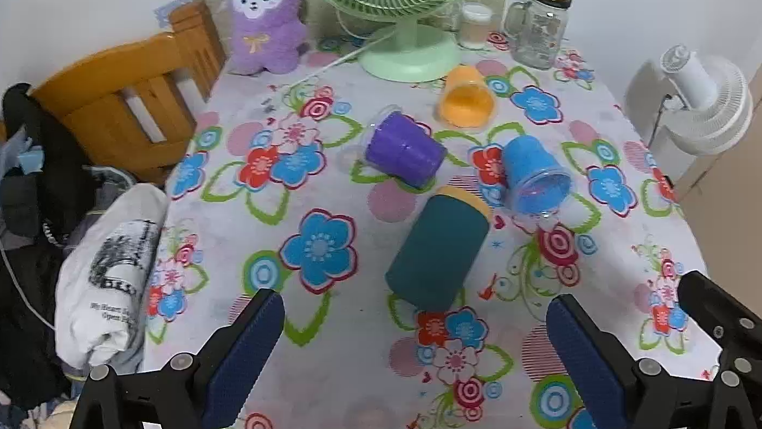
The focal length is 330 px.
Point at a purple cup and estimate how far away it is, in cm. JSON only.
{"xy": [399, 149], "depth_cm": 35.0}
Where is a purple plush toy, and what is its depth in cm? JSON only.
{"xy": [269, 31], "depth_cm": 45.4}
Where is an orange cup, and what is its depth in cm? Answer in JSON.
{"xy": [468, 102], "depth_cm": 44.8}
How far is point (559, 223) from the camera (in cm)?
36.3
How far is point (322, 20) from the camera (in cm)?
55.2
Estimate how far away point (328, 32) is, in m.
0.576
